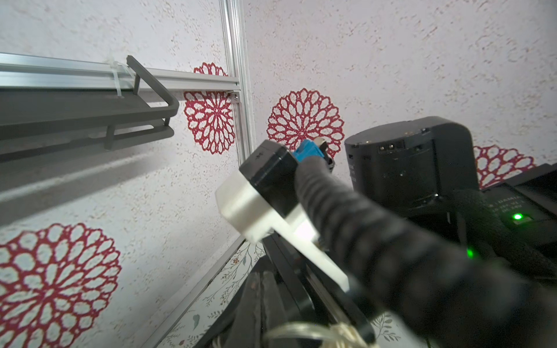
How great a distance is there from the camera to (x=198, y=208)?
0.435 meters

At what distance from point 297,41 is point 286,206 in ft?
1.587

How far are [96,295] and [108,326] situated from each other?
0.187ft

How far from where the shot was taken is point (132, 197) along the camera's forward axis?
320 mm

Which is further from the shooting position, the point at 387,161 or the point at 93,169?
the point at 93,169

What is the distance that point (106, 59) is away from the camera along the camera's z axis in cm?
27.8

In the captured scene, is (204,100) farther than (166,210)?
Yes

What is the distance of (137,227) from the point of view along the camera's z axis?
33.1 cm

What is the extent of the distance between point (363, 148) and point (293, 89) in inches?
16.68

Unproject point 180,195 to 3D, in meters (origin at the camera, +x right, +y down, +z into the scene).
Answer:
(-0.172, 0.043, 0.394)

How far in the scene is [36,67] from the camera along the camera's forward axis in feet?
0.656

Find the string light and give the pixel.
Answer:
(301,328)

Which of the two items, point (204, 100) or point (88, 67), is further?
point (204, 100)

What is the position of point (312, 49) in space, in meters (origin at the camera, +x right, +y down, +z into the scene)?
(0.110, -0.266, 0.450)

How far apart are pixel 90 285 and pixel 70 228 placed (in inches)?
3.45

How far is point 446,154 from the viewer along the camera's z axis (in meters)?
0.108

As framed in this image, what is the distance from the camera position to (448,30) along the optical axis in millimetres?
336

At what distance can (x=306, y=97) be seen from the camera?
1.607ft
